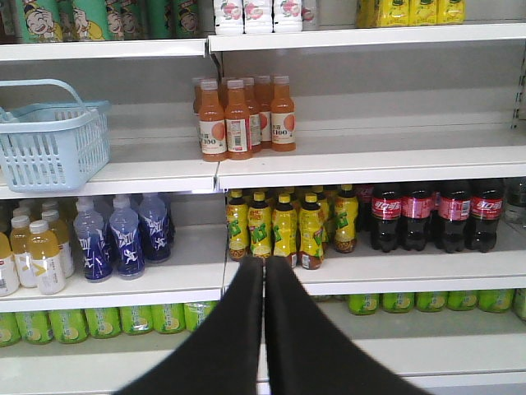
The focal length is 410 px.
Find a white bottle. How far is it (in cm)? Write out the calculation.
Location: (227, 16)
Edges: (215, 17), (242, 17)
Apparent size = 242 - 215 = 27 px
True size ≈ 5.1 cm
Distance from the camera = focal length · true size / apparent size = 410 · 5.1 / 27 = 77.4 cm
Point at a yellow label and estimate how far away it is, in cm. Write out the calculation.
Location: (260, 221)
Edges: (250, 232), (270, 231)
Apparent size = √((270 - 250)² + (232 - 231)²) = 20 px
True size ≈ 4.8 cm
Distance from the camera = focal length · true size / apparent size = 410 · 4.8 / 20 = 98.4 cm
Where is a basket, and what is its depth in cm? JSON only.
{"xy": [53, 143], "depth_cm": 76.7}
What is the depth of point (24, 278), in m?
0.93
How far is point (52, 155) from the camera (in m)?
0.78
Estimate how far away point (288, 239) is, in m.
1.06
